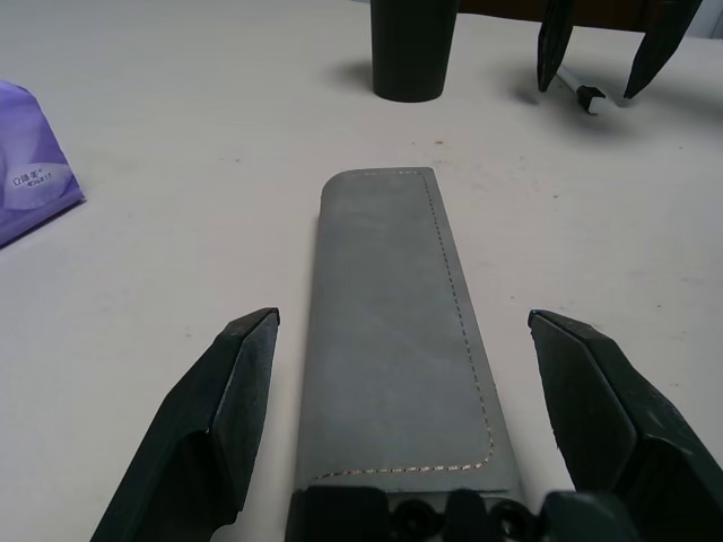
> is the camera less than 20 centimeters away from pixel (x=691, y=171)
no
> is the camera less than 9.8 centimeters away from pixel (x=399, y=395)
no
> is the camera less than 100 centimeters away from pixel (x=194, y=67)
yes
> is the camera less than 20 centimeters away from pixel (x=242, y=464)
yes
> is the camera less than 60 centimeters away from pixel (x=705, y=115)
yes
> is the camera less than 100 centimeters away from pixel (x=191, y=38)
yes
